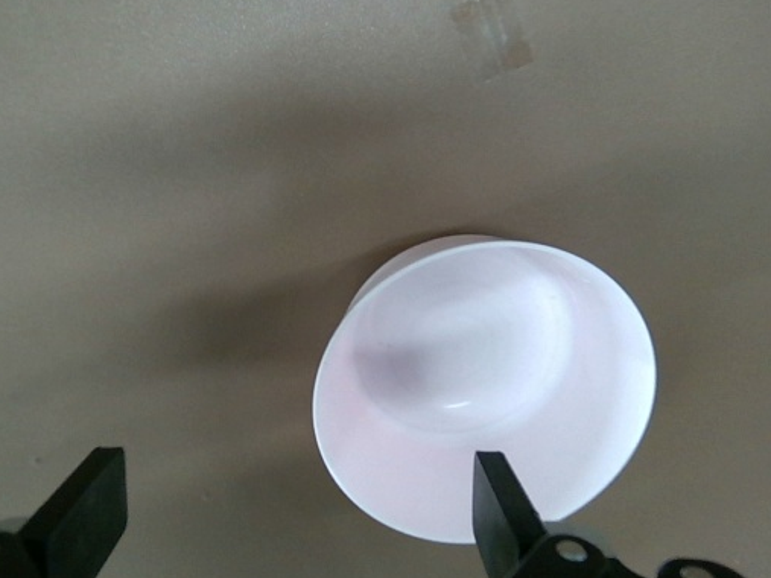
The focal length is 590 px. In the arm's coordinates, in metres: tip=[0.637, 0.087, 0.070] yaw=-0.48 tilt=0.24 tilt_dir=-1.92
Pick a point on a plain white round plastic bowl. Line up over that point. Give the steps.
Plain white round plastic bowl: at (481, 342)
Where the gripper would land: (307, 321)
Offset right in the image ≈ 0.073 m
Offset up in the image ≈ -0.012 m
Image right, in the arm's axes = (cos(yaw), sin(yaw)) = (cos(-0.48), sin(-0.48)) = (0.887, -0.462)
Image up, in the arm's axes = (-sin(yaw), cos(yaw)) = (0.462, 0.887)
Move = offset right × image right + offset up × image up = 0.073 × (0.887, -0.462) + (-0.012) × (0.462, 0.887) = (0.059, -0.044) m
Goal = tip + move = (0.637, 0.087) + (0.059, -0.044) = (0.696, 0.043) m
Distance to move = √(0.059² + (-0.044)²) = 0.074 m
Lined up before the move (within 0.02 m)? 0.074 ≥ 0.02, so no
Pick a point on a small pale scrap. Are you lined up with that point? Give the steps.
Small pale scrap: at (488, 23)
Where the gripper would land: (307, 321)
Offset right in the image ≈ 0.071 m
Offset up in the image ≈ 0.116 m
Image right, in the arm's axes = (cos(yaw), sin(yaw)) = (cos(-0.48), sin(-0.48)) = (0.887, -0.462)
Image up, in the arm's axes = (-sin(yaw), cos(yaw)) = (0.462, 0.887)
Move = offset right × image right + offset up × image up = 0.071 × (0.887, -0.462) + 0.116 × (0.462, 0.887) = (0.117, 0.070) m
Goal = tip + move = (0.637, 0.087) + (0.117, 0.070) = (0.754, 0.157) m
Distance to move = √(0.117² + 0.070²) = 0.136 m
Lined up (within 0.02 m)? 0.136 ≥ 0.02, so no
